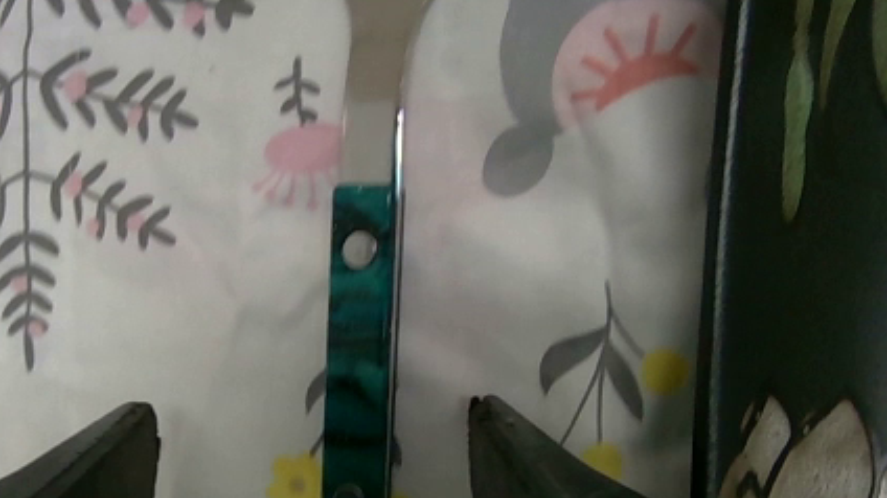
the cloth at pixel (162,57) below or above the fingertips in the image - Above.
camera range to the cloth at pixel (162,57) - 7 in.
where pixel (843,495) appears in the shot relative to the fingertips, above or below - Below.
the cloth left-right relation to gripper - Left.
